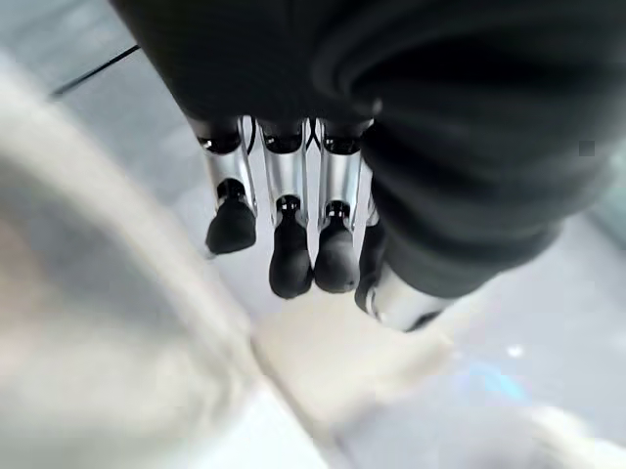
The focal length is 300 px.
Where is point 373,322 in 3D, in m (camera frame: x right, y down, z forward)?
(0.045, 0.059, 0.256)

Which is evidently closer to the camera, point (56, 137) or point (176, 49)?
point (176, 49)

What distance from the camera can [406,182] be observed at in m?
0.064

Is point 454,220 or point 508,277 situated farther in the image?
point 508,277

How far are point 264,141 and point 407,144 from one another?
0.089 meters

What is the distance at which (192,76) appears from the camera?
0.072 metres

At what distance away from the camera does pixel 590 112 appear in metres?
0.043

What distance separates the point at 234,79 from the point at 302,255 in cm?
7.3

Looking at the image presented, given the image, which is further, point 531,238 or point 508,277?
point 508,277

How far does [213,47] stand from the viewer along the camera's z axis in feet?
0.208

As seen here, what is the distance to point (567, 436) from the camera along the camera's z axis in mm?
249

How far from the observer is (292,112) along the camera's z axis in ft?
0.251

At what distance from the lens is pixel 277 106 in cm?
7.6

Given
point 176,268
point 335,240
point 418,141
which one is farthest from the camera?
point 176,268

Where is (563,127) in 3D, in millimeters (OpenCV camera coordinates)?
(36, -18, 45)

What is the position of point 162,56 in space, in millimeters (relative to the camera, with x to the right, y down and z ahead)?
(-35, -44, 68)

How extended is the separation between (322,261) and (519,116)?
8.7 cm

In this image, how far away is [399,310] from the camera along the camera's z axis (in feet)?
0.347

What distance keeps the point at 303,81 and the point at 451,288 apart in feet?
0.211

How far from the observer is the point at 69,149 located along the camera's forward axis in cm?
26.5

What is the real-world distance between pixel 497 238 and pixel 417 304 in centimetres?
4.1

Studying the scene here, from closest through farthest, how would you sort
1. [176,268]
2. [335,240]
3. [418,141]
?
[418,141]
[335,240]
[176,268]

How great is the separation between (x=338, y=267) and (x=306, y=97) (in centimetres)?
6.6
